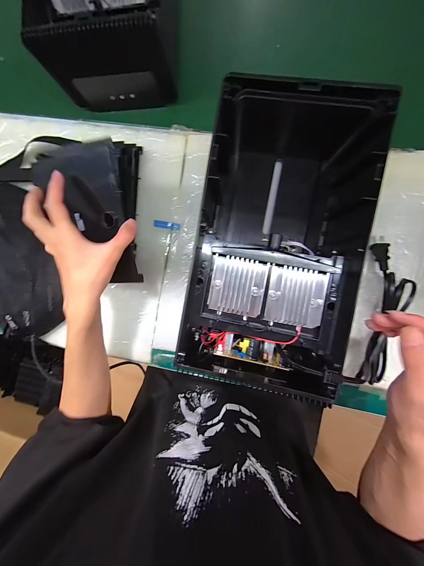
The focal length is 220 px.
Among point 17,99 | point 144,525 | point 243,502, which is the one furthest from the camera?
point 17,99

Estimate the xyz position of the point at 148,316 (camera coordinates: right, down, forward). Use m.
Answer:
(-0.119, 0.058, 0.415)

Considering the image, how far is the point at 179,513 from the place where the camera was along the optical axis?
0.203 m

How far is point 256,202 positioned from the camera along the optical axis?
15.05 inches

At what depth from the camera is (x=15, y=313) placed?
371mm

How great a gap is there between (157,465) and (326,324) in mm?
250

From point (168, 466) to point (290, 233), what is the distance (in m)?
0.359

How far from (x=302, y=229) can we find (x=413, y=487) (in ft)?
1.098

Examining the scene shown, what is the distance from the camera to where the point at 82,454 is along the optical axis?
0.264m

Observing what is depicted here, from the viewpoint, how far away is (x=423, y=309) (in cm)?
37.5

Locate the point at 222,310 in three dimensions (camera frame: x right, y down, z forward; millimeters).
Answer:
(13, 35, 308)

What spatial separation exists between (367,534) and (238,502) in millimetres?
170

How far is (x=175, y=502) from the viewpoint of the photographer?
0.691ft

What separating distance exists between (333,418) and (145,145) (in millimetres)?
960

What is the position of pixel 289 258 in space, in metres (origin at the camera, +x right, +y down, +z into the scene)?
(0.091, -0.031, 0.269)

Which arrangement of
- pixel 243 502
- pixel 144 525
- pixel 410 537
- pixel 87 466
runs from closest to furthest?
pixel 144 525 < pixel 243 502 < pixel 87 466 < pixel 410 537

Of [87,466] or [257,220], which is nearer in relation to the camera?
[87,466]

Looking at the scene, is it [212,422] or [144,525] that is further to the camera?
[212,422]

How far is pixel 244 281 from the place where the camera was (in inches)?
12.23

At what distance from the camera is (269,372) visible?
30.6 centimetres

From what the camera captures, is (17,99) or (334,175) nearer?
(334,175)

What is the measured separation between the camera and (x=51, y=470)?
0.238m

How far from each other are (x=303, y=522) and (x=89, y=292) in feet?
1.020
